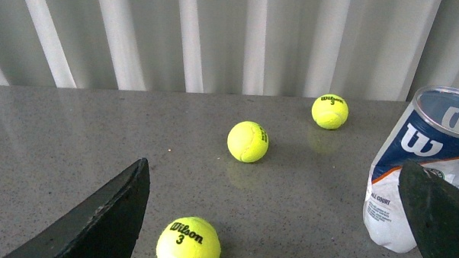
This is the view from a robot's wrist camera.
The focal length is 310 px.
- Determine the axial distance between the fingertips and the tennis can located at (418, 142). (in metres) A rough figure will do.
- Approx. 0.16 meters
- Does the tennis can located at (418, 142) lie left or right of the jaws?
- Right
